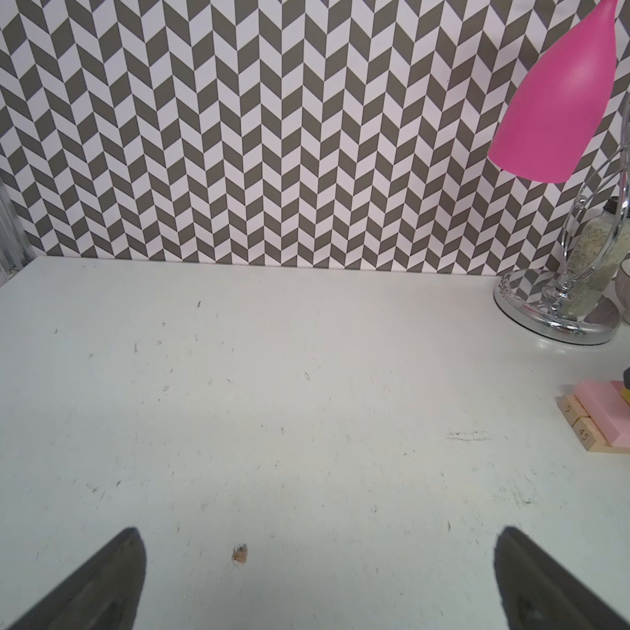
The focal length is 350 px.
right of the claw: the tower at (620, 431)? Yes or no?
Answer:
Yes.
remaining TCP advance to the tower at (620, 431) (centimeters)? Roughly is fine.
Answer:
17 cm.
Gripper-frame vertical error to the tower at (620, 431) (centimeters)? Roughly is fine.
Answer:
10 cm down.
